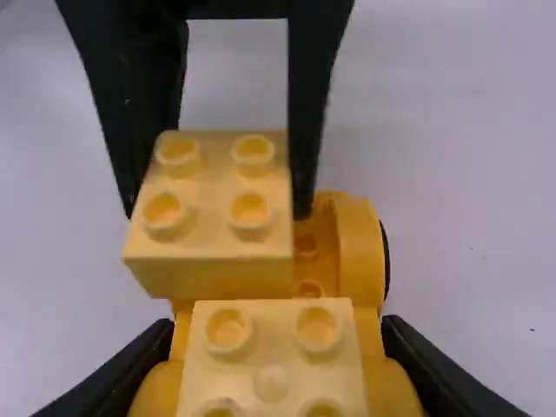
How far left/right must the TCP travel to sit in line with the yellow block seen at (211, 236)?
left by 14 mm
